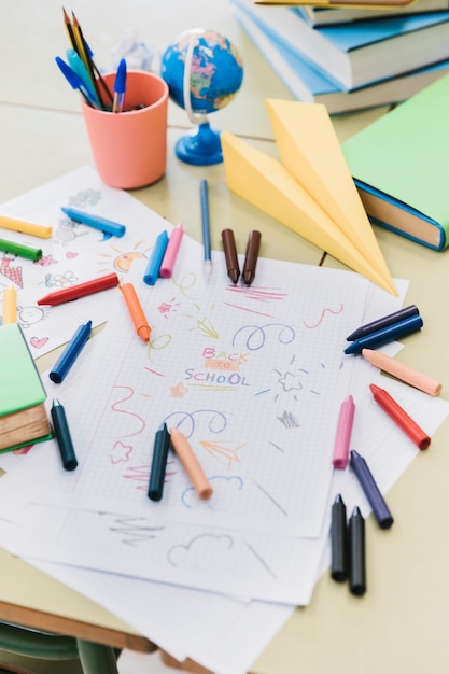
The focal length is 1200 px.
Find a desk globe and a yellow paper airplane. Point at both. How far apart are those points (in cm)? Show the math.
Desk globe: at (201, 87), depth ≈ 116.8 cm
Yellow paper airplane: at (307, 186), depth ≈ 114.4 cm
Offset in the image plane ≈ 14.2 cm
Depth offset = 116.8 − 114.4 = 2.4 cm
Straight-line distance = √(offset in the image plane² + depth offset²) = √(14.2² + 2.4²) = 14.4 cm
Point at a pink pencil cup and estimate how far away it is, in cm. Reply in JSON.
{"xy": [130, 132], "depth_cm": 113.5}
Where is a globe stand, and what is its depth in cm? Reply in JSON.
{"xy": [202, 135], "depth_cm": 122.2}
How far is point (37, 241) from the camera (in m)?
1.13
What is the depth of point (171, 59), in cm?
116.2
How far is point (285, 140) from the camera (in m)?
1.18
